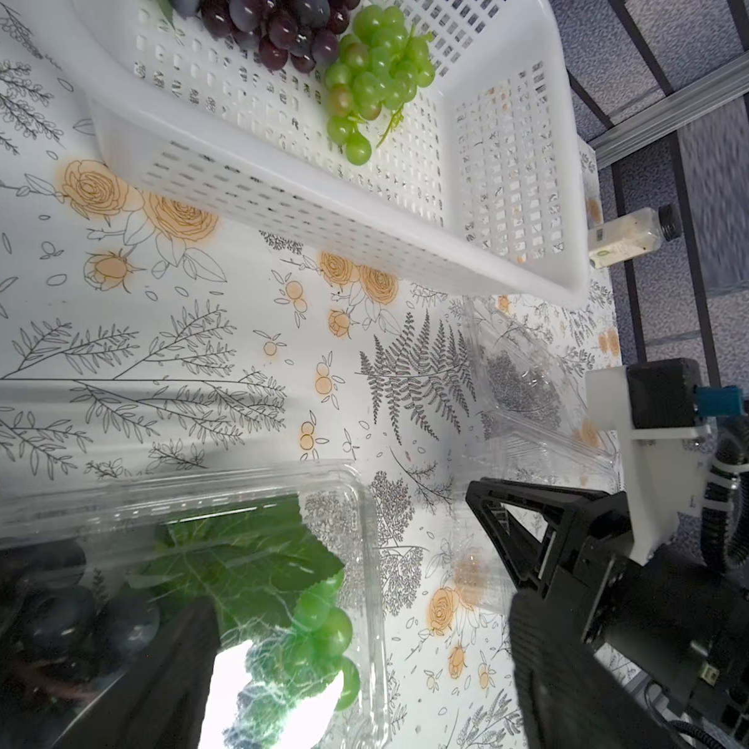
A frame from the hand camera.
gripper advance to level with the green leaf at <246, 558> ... 0.059 m
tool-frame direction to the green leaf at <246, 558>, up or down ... down
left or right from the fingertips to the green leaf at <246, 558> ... left
